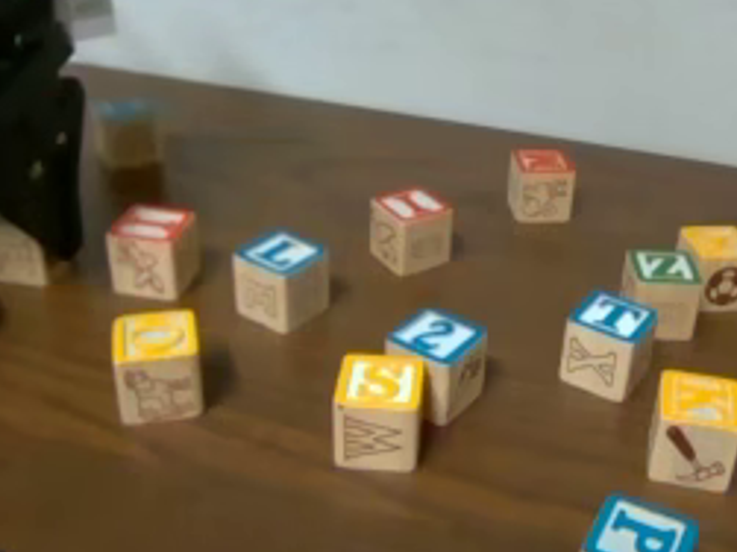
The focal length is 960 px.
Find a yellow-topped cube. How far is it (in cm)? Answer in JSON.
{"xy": [154, 336], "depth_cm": 35.5}
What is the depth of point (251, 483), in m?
0.339
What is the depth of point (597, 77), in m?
0.599
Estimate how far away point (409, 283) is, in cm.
45.8
